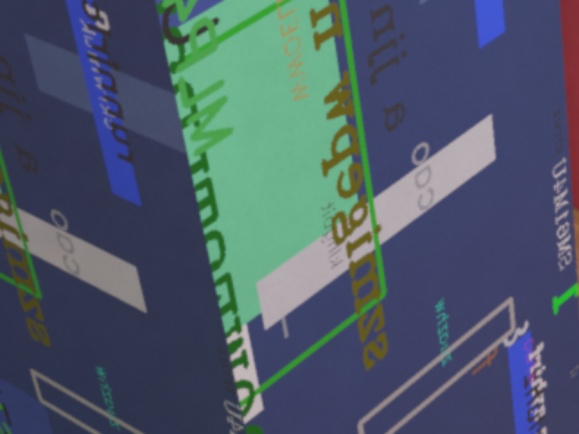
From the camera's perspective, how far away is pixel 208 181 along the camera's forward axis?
22.7 cm

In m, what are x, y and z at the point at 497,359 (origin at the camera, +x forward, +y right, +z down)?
(0.290, 0.034, 0.023)

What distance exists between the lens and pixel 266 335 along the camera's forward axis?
0.245 metres

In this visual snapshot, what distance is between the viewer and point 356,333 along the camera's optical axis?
26.0cm

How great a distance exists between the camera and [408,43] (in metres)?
0.247

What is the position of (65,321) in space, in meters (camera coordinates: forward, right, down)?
(0.272, -0.034, 0.016)

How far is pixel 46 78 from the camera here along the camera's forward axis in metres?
0.239

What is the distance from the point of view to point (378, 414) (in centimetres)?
27.1

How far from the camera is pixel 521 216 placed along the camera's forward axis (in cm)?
28.1

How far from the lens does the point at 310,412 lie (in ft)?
0.846

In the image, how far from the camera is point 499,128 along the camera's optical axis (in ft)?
0.884
